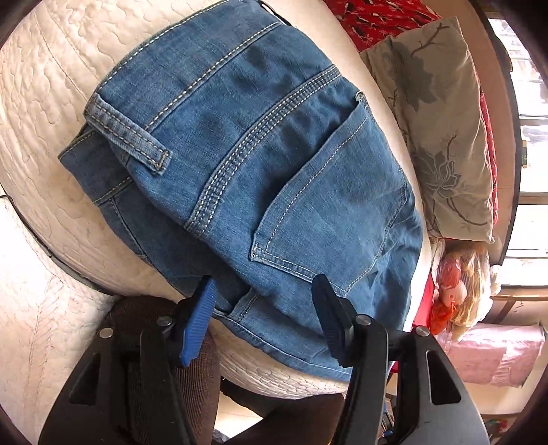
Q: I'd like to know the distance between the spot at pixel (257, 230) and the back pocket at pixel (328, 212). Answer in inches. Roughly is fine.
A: Roughly 2 in
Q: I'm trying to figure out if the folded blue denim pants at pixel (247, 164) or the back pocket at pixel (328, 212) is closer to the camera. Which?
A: The folded blue denim pants
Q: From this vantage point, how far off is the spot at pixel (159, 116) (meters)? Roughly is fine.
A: Roughly 0.08 m
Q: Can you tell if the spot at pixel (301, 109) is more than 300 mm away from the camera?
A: No
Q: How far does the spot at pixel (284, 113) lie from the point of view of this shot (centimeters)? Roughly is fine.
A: Roughly 11 cm
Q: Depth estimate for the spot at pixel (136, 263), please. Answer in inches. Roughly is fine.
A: Roughly 5 in
